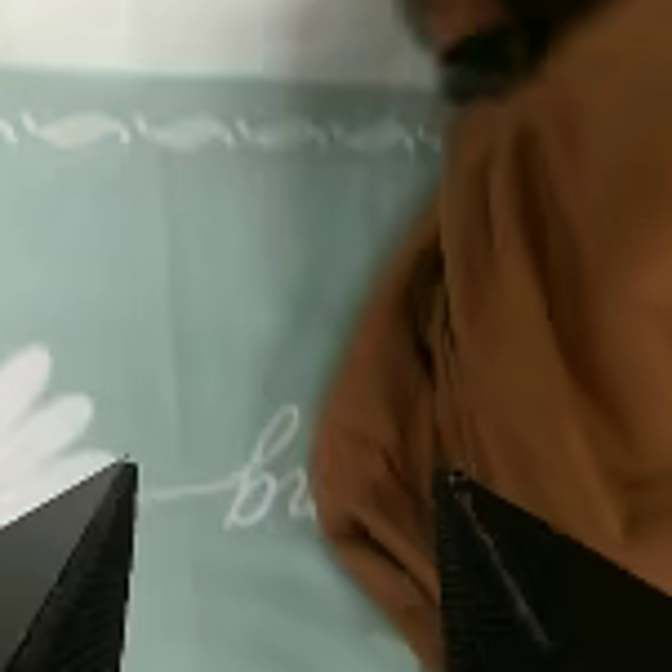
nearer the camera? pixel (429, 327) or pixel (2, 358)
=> Pixel (2, 358).
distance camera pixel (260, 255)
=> Roughly 0.34 metres.
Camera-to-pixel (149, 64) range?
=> Roughly 0.33 metres.
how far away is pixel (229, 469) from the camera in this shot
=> Roughly 0.33 metres.
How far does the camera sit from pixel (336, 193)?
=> Roughly 0.36 metres.
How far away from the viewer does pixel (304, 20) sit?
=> Roughly 0.36 metres.
